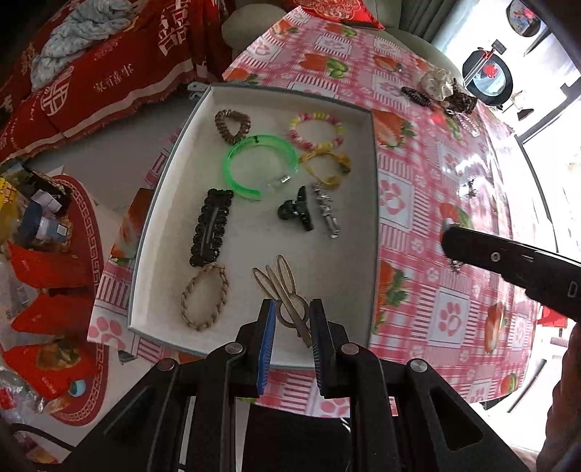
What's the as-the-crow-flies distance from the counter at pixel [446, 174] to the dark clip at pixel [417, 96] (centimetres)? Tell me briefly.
I'd say 17.3 cm.

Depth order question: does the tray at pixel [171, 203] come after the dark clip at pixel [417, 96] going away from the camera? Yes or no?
no

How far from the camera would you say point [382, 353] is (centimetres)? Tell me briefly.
The depth is 20.5 cm.

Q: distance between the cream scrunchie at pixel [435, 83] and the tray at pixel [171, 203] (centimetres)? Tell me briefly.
They're about 53.0 cm apart.

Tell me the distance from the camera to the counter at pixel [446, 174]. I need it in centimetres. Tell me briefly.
The counter at pixel [446, 174] sits about 28.0 cm away.

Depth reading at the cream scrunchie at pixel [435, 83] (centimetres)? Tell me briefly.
It's about 30.5 cm away.

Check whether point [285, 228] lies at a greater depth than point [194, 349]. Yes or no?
yes

